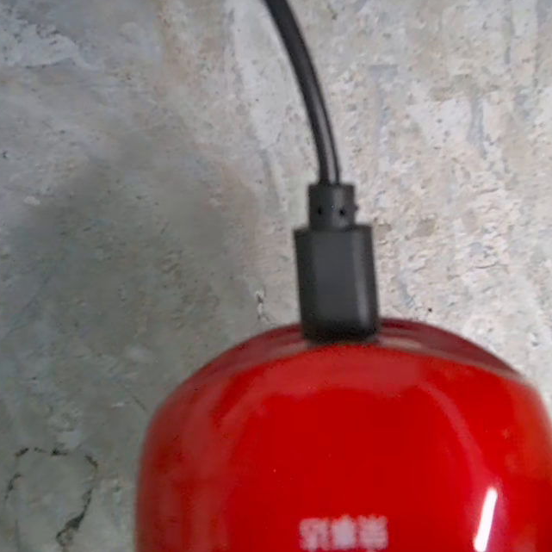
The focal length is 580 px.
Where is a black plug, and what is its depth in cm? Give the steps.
Pixel: (335, 244)
Edges: (296, 265), (372, 259)
Span in pixels = sqrt((372 - 296)^2 + (265 - 259)^2) = 76 px
Actual span: about 1.1 cm
Depth = focal length * actual span / span in pixels = 580 * 1.1 / 76 = 8.4 cm
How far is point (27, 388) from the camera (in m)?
0.140
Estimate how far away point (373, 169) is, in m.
0.161
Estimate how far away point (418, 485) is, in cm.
6.5
